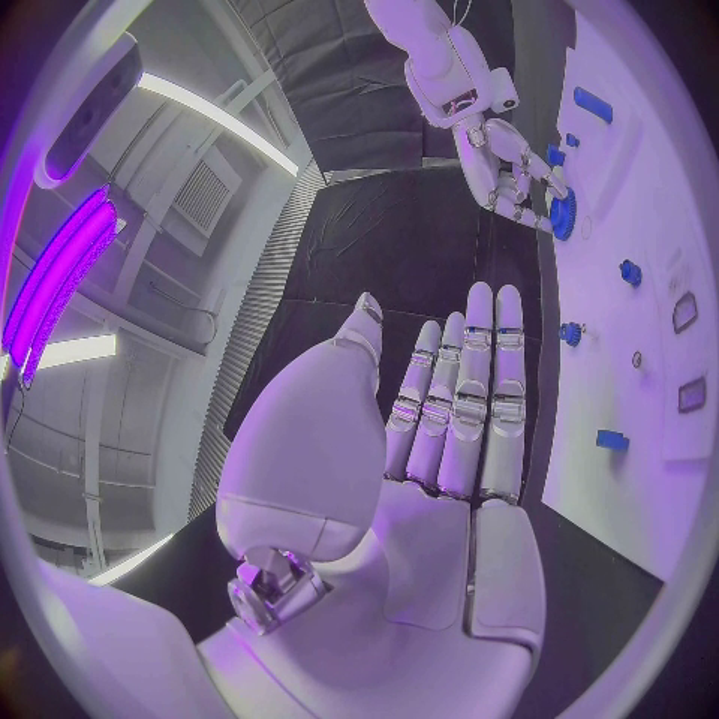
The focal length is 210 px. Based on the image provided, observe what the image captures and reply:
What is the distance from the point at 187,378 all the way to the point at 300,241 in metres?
1.370

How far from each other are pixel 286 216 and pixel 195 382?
1362 mm

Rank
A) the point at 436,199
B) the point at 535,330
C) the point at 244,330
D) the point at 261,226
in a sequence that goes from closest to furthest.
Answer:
the point at 535,330 → the point at 436,199 → the point at 244,330 → the point at 261,226

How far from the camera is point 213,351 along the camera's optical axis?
139.5cm

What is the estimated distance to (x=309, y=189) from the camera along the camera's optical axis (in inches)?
57.52

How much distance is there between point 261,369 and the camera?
102.4 centimetres

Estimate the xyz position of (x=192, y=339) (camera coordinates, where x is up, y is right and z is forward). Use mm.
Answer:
(171, -1604, 1515)

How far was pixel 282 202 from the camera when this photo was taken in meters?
1.591

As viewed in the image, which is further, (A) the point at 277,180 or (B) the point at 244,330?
(A) the point at 277,180

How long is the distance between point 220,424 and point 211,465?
0.238 meters

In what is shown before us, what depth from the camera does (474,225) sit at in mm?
727

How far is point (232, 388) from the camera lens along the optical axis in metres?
1.175

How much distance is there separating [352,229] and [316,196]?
51.2 centimetres

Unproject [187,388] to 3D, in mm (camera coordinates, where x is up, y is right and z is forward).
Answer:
(-186, -1514, 1370)

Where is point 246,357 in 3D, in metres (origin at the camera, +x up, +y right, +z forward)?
(0.025, -0.756, 1.193)

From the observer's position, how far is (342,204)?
43.99 inches

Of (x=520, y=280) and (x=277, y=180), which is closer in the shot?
(x=520, y=280)

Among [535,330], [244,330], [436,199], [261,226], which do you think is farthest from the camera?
[261,226]

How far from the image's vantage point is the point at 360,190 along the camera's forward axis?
109.5 cm

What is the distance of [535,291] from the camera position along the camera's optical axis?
0.568 meters

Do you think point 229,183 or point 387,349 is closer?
point 387,349

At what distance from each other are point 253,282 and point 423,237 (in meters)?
1.252

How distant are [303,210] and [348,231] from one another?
0.641 meters
